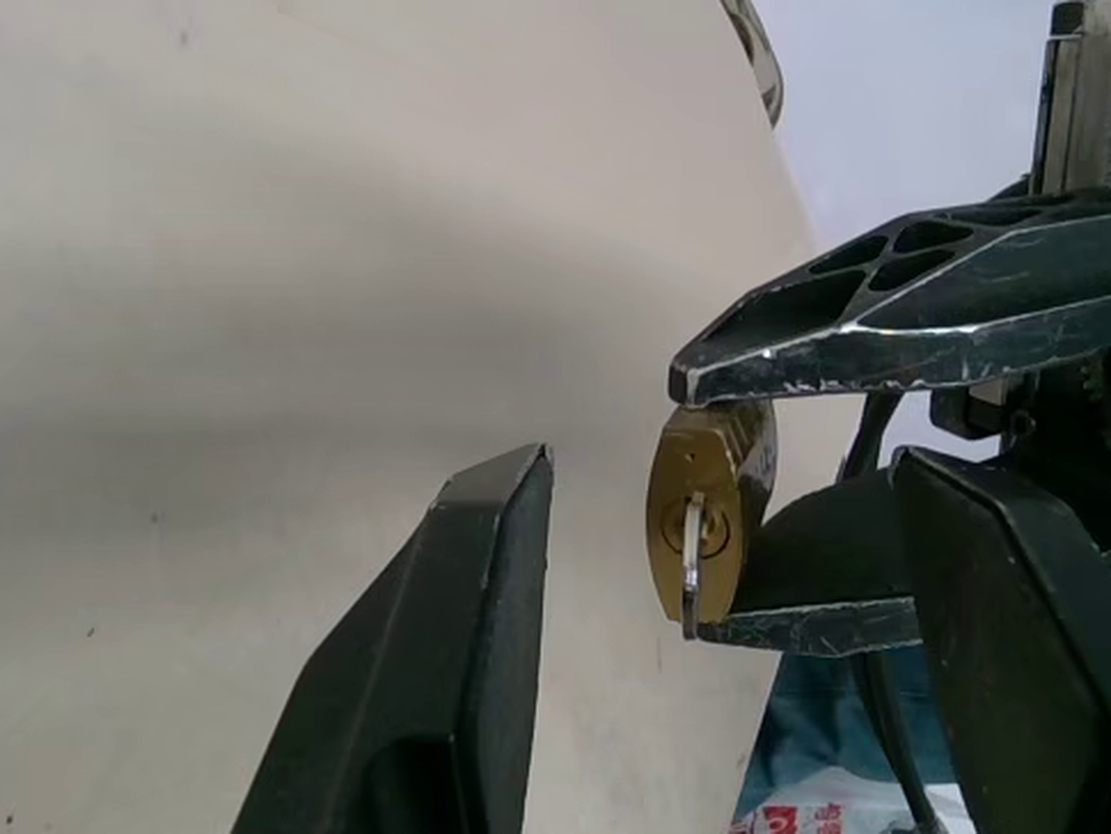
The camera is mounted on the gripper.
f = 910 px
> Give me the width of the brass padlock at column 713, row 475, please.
1.3 centimeters
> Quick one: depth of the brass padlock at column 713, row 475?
10.3 centimeters
